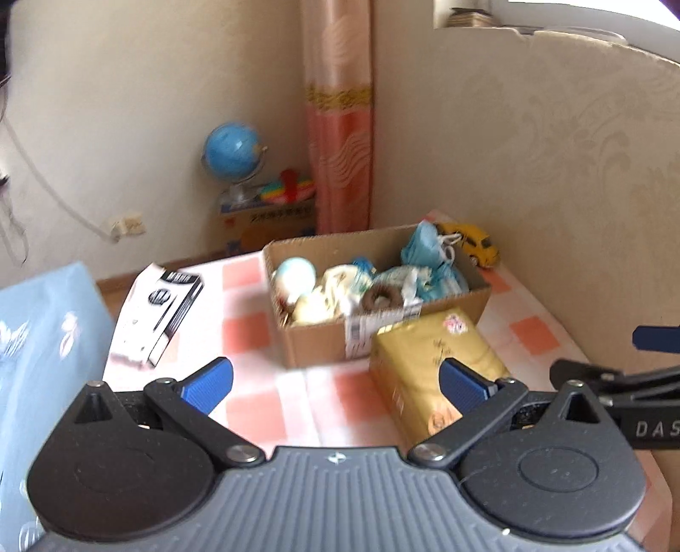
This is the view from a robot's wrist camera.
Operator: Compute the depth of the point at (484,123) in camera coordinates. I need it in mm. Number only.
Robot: 409
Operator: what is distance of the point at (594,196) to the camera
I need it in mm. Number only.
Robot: 262
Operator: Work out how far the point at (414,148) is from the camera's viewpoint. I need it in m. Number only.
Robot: 0.636
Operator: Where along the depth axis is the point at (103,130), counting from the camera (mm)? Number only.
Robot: 839
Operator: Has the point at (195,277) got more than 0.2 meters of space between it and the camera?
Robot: yes
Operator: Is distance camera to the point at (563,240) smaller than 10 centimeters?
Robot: no
